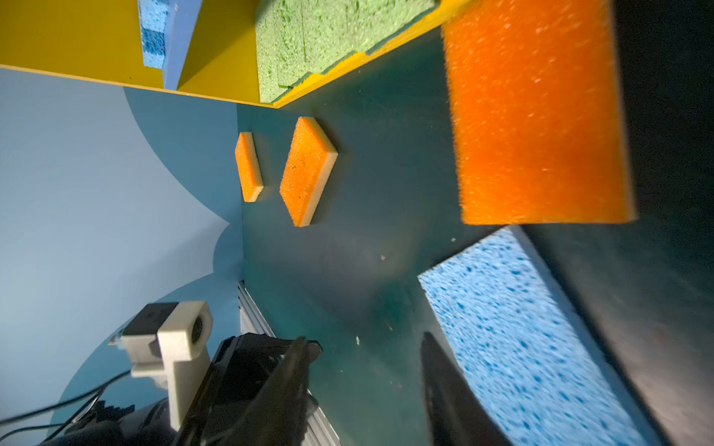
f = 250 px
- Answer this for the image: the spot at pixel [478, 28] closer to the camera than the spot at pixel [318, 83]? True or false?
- True.
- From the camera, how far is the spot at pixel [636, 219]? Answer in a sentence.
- That's 110 mm.
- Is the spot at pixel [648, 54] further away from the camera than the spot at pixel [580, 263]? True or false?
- False.
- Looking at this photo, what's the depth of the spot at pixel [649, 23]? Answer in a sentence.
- It's 102 mm away.
